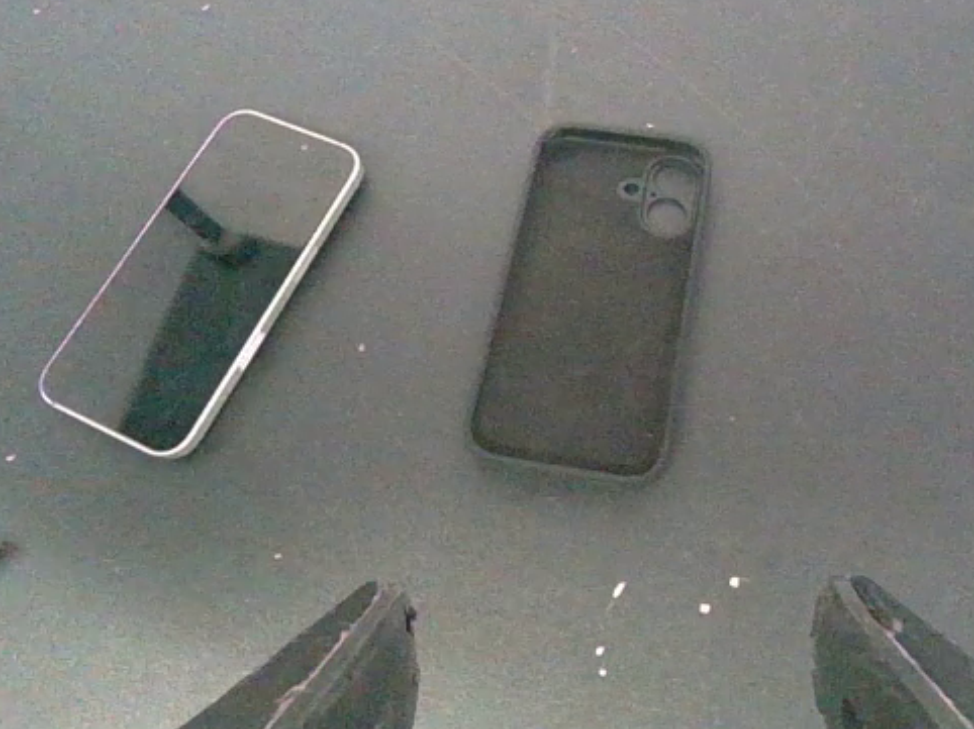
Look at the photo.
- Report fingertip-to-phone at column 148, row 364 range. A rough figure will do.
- 0.28m
